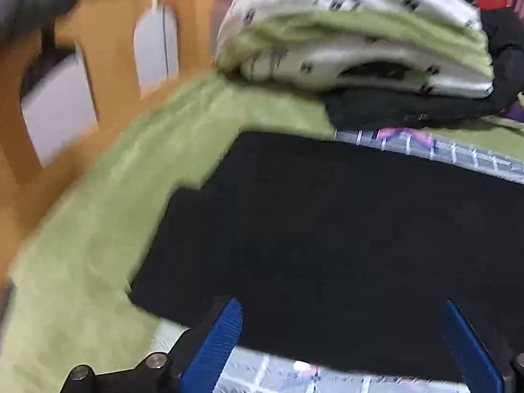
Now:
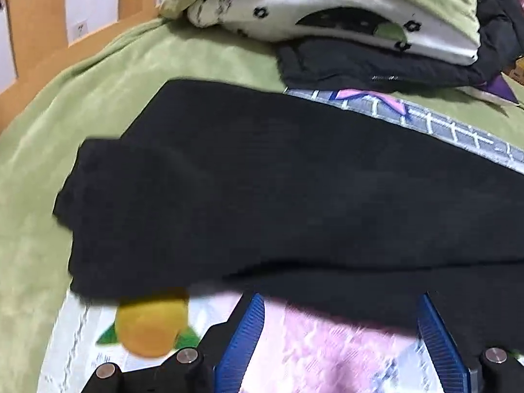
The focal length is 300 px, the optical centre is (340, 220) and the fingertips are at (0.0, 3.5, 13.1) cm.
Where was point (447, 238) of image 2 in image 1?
[472, 253]
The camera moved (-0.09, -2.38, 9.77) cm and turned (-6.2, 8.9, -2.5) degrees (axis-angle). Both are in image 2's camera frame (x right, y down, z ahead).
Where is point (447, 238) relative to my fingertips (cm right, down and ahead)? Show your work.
Same point in image 1: (472, 253)
Lens distortion: too large to triangulate
Depth by eye ≈ 25.7 cm
Right of the camera ≈ 9.6 cm
Down from the camera ≈ 1.6 cm
Offset = (right, down, depth) - fingertips = (9.6, 1.6, 25.7) - (0.0, 3.5, 13.1) = (9.6, -1.9, 12.6) cm
Between the fingers? no
